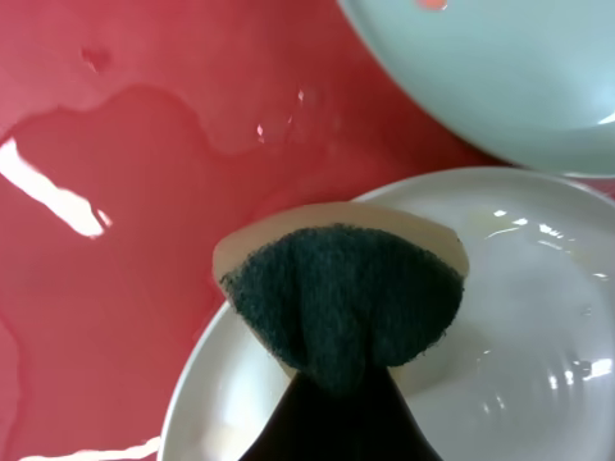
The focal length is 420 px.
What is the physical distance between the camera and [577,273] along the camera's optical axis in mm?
138

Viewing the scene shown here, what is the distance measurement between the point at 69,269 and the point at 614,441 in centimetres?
20.0

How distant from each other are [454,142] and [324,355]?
0.087 meters

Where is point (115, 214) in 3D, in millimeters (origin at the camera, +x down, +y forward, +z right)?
(-5, 123, -54)

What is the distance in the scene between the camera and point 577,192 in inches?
4.95

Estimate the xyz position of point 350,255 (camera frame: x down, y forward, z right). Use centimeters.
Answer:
(0.4, 7.0, 0.7)

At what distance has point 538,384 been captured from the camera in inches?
5.68

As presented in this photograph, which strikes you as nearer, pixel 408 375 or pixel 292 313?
pixel 292 313

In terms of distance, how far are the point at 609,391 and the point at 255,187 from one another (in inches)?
5.93

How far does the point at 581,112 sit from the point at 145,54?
135 mm

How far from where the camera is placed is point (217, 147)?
0.123 m

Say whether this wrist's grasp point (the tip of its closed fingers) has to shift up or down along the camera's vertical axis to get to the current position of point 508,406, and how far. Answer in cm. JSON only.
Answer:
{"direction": "down", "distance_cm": 3.0}

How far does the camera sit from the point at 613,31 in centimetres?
12.7

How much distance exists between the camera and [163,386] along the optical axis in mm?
131

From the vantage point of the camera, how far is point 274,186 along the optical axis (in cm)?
12.6

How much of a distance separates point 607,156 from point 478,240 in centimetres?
4.8

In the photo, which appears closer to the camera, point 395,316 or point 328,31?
point 395,316

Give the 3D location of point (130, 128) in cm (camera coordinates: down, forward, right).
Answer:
(-2.8, 12.0, -4.9)

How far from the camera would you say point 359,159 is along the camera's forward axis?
0.127 metres

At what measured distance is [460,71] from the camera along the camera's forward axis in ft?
0.406

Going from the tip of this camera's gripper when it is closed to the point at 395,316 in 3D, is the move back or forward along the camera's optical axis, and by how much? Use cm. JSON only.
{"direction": "back", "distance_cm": 2.0}

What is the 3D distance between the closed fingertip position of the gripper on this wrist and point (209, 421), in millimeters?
58

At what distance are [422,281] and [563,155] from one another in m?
0.083

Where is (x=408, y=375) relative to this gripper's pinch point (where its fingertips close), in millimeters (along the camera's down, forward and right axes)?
(15, 42, 26)

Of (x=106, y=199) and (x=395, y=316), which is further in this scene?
(x=106, y=199)
